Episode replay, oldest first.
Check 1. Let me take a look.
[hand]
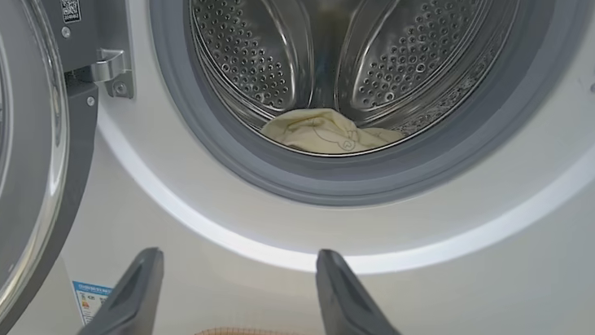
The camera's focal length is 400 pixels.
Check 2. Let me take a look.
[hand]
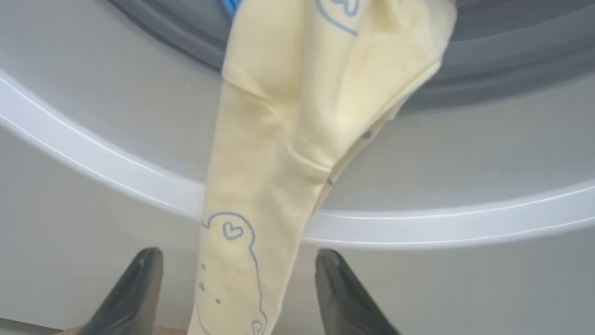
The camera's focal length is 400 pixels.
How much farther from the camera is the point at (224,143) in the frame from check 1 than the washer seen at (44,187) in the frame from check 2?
183 mm.

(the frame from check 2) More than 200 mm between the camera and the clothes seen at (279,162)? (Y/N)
N.

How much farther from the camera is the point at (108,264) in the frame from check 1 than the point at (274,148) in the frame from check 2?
276 mm.

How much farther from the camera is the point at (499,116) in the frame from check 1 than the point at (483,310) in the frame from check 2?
68 mm.

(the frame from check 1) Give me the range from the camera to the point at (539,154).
381 mm.

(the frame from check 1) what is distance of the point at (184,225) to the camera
398 mm.

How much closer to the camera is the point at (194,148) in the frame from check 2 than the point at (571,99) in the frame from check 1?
150 mm.

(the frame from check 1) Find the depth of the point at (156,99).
347 mm.

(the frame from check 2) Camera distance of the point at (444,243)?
237 mm.

